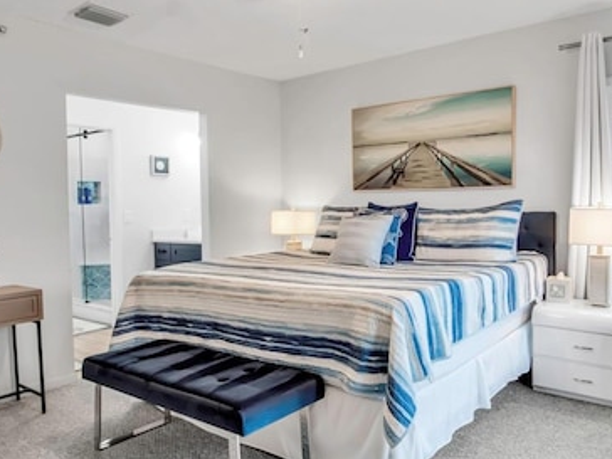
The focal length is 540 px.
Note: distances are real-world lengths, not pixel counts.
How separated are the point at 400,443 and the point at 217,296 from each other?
3.82ft

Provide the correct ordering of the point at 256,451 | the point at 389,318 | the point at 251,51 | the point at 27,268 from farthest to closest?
the point at 251,51, the point at 27,268, the point at 256,451, the point at 389,318

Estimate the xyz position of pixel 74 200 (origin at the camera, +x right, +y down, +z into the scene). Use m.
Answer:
(-2.59, -0.32, 6.34)

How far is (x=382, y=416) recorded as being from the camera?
215 centimetres

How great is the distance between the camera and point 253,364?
98.1 inches

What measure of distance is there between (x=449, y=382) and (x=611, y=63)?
2.45 m

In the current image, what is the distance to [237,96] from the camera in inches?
201

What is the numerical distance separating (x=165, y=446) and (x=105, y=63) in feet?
9.13

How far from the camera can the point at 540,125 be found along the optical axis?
3.79 m

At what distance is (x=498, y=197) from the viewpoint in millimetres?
4050

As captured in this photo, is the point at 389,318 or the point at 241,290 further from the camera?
the point at 241,290

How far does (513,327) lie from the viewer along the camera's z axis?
3.25m

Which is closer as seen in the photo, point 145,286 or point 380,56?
point 145,286

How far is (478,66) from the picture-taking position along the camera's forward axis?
407 centimetres

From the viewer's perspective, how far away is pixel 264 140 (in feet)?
17.5

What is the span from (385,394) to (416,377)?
16 centimetres

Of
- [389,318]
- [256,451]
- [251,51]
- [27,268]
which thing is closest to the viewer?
[389,318]

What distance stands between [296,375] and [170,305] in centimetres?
98

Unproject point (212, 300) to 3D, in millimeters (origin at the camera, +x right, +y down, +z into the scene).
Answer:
(-465, 359, 2783)

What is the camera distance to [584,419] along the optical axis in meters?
2.84

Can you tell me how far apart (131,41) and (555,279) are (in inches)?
138

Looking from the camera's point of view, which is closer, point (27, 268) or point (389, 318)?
point (389, 318)

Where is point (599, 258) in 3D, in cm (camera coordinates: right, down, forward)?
(184, 18, 320)
